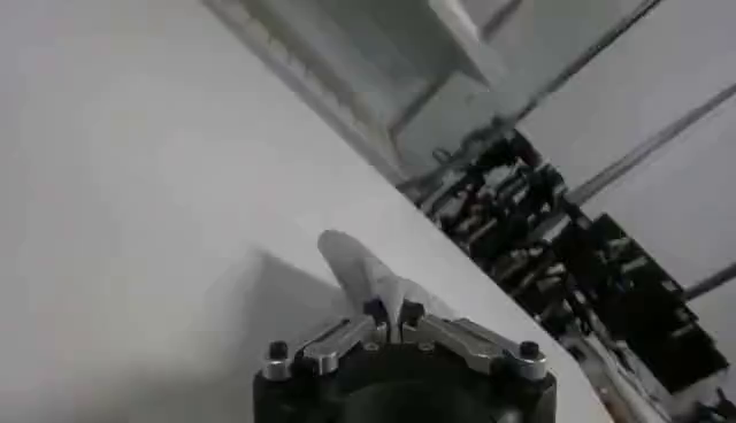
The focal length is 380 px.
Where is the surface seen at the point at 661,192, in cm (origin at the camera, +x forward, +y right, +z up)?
(202.1, 157.2, 12.8)

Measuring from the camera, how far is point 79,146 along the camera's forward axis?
20.2 cm

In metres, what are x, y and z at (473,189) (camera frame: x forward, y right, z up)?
(1.229, 0.336, 0.088)

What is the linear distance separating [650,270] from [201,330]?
6.715 ft

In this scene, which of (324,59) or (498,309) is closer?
(498,309)

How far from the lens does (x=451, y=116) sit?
1092 millimetres

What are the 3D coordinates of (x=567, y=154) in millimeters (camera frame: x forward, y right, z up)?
(1816, 954, 297)

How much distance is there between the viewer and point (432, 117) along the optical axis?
1162 millimetres

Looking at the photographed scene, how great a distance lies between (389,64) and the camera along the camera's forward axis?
49.56 inches

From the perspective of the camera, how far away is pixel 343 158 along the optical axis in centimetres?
55.3

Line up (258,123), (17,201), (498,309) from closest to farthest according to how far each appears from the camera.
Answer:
(17,201) → (258,123) → (498,309)

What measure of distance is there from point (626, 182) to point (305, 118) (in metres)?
2.011

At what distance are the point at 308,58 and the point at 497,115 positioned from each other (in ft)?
1.878

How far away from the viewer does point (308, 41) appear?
46.84 inches

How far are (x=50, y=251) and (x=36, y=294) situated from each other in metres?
0.021

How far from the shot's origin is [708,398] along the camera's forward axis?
2.996m

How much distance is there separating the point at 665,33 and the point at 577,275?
1.053 metres

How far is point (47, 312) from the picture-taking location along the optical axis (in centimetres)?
14.2

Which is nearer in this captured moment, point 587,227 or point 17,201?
point 17,201

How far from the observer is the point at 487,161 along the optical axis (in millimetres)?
1246

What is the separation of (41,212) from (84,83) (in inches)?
4.44

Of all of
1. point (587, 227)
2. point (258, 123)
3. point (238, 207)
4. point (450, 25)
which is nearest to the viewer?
point (238, 207)
